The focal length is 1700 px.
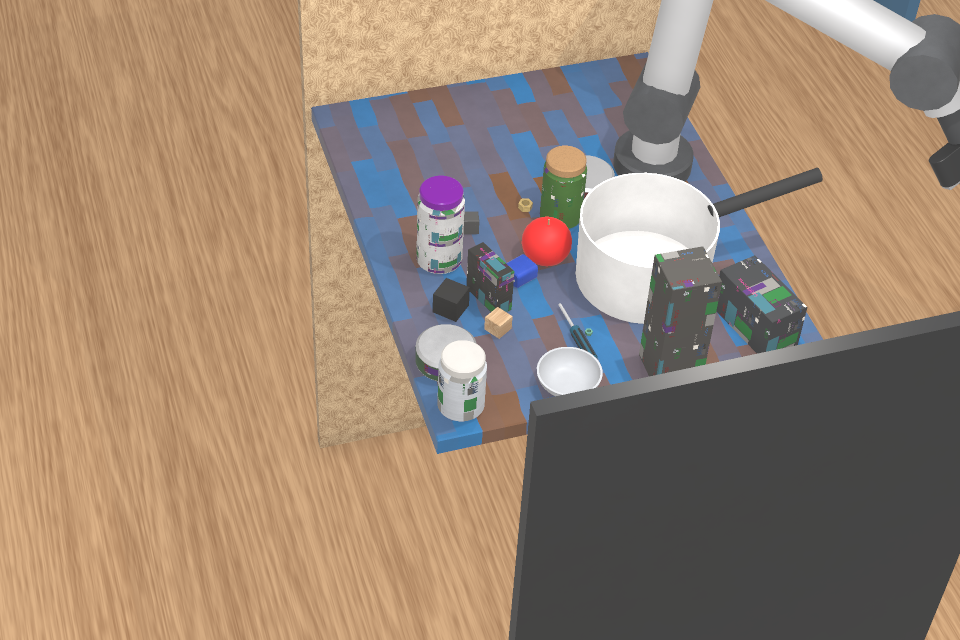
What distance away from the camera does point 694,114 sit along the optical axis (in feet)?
13.573

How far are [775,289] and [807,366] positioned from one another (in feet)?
1.982

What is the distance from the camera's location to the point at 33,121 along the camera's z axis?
4022 mm

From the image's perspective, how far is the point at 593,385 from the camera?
2.338 meters

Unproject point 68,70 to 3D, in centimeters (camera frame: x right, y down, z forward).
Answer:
(-100.6, -61.0, 416.0)

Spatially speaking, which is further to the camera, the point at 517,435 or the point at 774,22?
the point at 774,22

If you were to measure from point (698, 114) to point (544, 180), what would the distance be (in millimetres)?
1701

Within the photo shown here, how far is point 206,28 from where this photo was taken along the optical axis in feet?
14.101

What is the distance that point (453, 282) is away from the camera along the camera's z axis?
2.429 metres

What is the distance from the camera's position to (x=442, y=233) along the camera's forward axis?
2428mm

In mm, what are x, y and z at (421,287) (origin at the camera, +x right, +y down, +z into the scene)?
(-85, -47, 2474)

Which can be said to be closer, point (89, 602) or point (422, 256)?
point (422, 256)

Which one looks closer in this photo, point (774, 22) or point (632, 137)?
point (632, 137)

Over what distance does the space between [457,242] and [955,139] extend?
28.65 inches

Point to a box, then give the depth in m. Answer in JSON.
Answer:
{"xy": [489, 278], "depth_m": 2.403}

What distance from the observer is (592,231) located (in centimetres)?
252.6

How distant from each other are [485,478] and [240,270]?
0.773 metres

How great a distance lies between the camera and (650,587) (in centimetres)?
201.5
